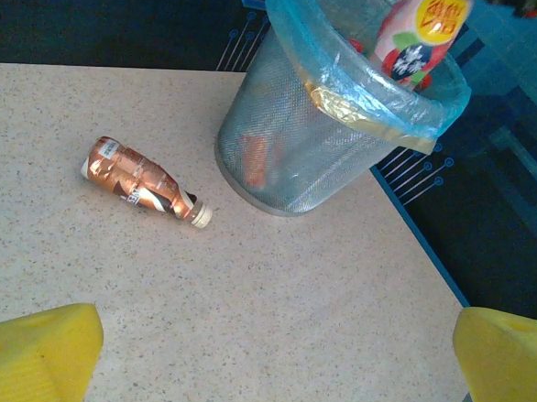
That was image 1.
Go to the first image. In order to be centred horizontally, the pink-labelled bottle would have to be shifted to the left.
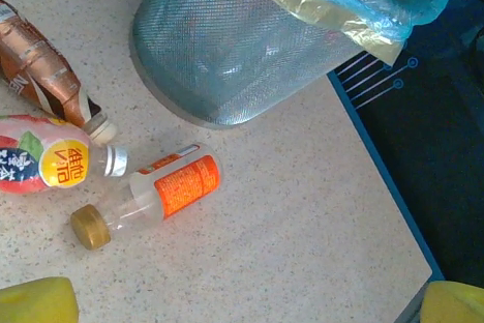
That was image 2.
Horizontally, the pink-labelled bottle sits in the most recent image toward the left.
